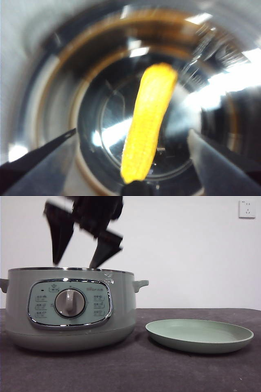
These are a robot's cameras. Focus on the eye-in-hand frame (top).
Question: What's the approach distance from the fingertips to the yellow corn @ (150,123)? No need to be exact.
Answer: 40 mm

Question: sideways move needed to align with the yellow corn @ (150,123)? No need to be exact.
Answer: 16 mm to the right

